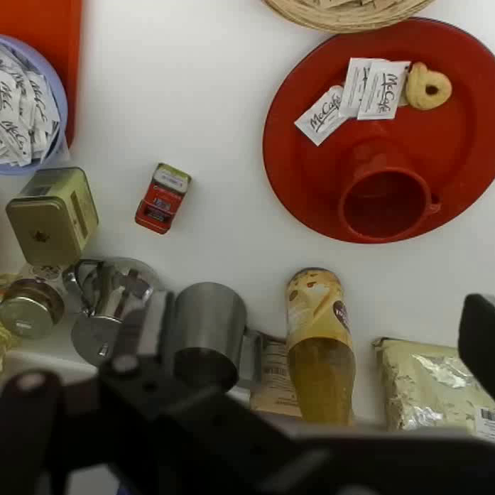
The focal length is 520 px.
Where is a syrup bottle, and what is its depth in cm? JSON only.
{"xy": [319, 348], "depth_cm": 56.8}
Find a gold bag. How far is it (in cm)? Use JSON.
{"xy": [436, 386], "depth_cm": 70.4}
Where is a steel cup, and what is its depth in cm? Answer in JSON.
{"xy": [209, 327], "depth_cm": 66.5}
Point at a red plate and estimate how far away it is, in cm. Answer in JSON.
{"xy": [479, 143], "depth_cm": 55.3}
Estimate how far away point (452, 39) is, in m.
0.497
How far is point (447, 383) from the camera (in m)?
0.708
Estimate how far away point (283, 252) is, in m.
0.682
